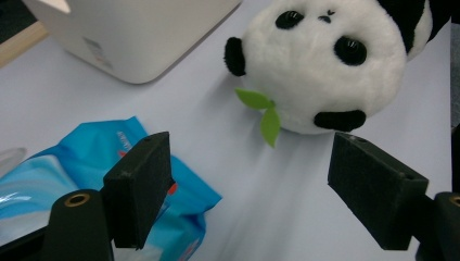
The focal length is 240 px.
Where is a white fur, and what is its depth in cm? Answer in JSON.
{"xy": [297, 73], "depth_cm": 17.7}
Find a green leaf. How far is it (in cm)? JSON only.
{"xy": [270, 123], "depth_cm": 20.4}
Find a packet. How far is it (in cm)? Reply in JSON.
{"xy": [66, 169], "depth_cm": 14.4}
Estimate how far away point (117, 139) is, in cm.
17.3
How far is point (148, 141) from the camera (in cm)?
9.1
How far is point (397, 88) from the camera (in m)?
0.184
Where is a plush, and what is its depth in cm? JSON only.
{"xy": [321, 52], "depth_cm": 17.0}
